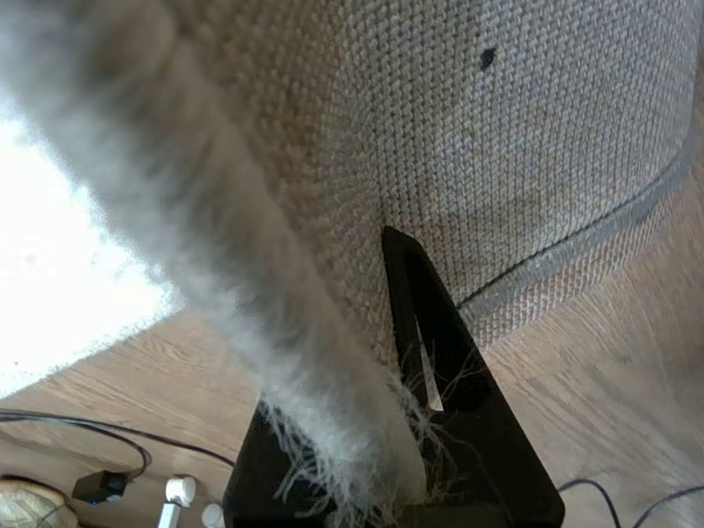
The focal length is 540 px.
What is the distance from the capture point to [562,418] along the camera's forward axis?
62.4 cm

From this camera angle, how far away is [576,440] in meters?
0.664

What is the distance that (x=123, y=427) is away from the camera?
0.714 metres

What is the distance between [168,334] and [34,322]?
5.16 inches

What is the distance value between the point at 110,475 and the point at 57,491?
21.3 cm

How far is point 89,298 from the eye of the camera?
46.4 centimetres

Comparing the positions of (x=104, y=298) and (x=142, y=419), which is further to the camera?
(x=142, y=419)

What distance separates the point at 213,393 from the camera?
62.2cm

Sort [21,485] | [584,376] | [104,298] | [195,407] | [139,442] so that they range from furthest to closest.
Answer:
[21,485], [139,442], [195,407], [584,376], [104,298]

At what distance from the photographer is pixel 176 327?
50.9cm

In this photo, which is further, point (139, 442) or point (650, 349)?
point (139, 442)

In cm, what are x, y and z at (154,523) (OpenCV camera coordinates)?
(-44.2, 58.0, 115.7)

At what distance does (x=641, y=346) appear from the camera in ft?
1.669

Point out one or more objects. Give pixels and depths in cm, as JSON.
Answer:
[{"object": "floor", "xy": [654, 366], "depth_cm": 53.2}]

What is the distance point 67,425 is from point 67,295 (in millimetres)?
358

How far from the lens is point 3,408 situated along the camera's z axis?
26.96 inches

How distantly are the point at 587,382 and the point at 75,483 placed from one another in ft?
2.931

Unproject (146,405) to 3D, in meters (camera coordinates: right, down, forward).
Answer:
(-0.259, 0.178, 0.655)
